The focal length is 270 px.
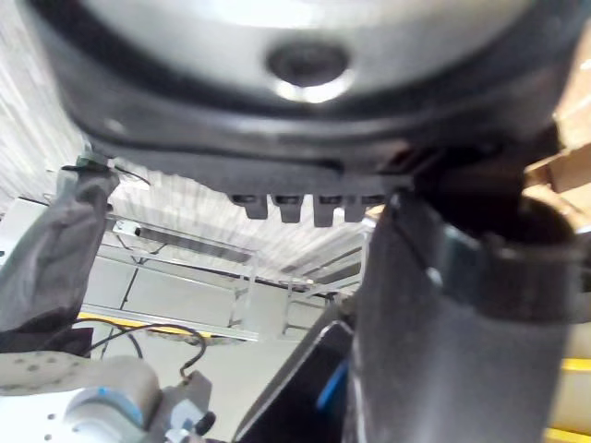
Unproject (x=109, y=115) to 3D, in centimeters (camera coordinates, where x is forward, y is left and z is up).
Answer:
(5.1, 3.7, 2.2)

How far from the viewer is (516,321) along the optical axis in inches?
1.76

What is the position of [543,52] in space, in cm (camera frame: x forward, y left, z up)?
(4.0, -3.5, 2.7)

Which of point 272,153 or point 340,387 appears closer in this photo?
point 272,153

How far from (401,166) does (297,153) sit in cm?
2.3

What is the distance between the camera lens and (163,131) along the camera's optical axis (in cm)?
5.4

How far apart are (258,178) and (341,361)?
0.240 ft

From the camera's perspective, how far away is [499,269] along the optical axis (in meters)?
0.04

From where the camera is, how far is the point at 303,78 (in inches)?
1.87

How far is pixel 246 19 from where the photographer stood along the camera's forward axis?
0.04m

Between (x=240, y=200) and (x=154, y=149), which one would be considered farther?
(x=240, y=200)

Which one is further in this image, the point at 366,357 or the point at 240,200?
the point at 240,200

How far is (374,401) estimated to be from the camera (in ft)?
0.20

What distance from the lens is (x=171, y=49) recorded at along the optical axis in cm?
4.5

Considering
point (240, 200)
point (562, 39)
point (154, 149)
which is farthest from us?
point (240, 200)

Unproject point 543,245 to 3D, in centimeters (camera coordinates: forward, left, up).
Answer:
(4.5, -3.9, -0.1)

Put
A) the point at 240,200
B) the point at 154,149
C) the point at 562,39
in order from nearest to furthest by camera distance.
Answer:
the point at 562,39, the point at 154,149, the point at 240,200

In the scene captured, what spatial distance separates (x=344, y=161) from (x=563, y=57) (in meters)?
0.04

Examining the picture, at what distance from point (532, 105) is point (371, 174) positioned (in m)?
0.03

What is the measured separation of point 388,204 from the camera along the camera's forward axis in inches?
2.59

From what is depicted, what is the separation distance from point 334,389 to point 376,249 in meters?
0.07

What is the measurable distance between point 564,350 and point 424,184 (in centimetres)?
3.6

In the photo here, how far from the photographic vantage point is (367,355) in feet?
0.21
